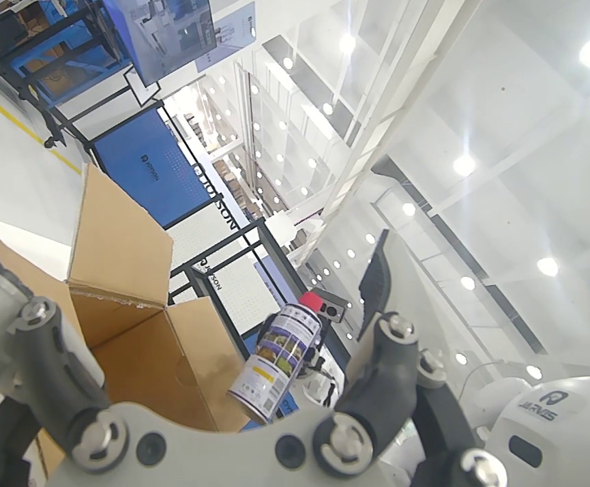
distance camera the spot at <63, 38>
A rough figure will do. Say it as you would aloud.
seven feet
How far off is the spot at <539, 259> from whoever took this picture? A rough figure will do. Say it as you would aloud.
seventeen feet
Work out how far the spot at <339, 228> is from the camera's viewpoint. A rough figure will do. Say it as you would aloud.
twenty-four feet
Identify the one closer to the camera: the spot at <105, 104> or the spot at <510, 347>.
the spot at <105, 104>
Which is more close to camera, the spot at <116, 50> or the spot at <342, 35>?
the spot at <116, 50>
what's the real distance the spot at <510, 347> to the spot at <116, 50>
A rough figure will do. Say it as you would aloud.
twenty-three feet
